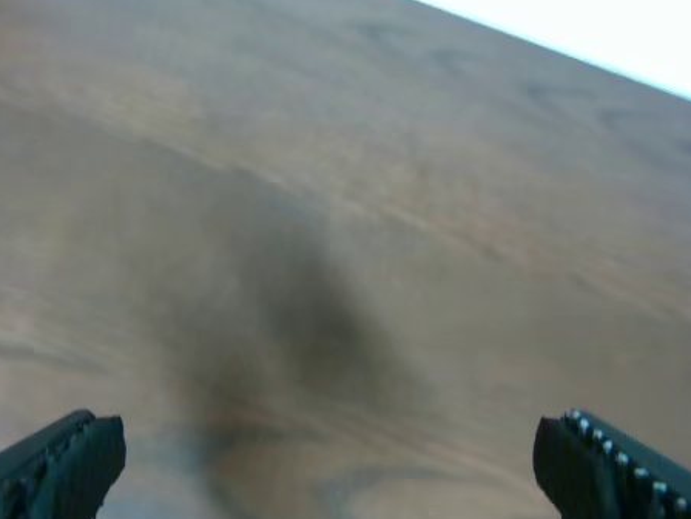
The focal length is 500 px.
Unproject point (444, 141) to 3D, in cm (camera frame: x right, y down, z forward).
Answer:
(9.7, -11.5, 49.3)

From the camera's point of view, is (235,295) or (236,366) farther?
(235,295)

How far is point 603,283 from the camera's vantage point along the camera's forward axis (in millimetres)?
447

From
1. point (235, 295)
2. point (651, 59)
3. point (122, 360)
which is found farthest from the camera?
point (651, 59)

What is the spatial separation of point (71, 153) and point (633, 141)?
0.57 m

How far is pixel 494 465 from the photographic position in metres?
0.34

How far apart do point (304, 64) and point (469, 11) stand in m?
0.25

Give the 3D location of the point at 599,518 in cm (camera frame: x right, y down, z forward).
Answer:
(4.2, 4.3, 8.3)

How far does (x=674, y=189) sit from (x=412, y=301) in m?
0.35

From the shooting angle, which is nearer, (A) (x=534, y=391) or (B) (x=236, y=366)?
(B) (x=236, y=366)

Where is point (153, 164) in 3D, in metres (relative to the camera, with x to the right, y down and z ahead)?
(-0.154, -0.076, 0.398)

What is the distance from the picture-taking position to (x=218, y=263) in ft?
1.20

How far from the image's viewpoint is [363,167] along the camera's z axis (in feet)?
1.47

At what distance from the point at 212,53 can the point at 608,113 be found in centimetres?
44.6

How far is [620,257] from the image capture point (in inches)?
18.46

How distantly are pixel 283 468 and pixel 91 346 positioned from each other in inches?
5.68

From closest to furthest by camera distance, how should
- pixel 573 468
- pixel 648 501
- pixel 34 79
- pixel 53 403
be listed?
pixel 648 501 → pixel 573 468 → pixel 53 403 → pixel 34 79

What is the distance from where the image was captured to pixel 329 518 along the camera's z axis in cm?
29.9

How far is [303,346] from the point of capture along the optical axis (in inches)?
13.78

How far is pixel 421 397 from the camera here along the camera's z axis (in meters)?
0.35

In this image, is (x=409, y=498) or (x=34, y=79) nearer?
(x=409, y=498)

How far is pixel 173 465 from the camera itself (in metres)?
0.29

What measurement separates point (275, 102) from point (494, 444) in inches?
13.44
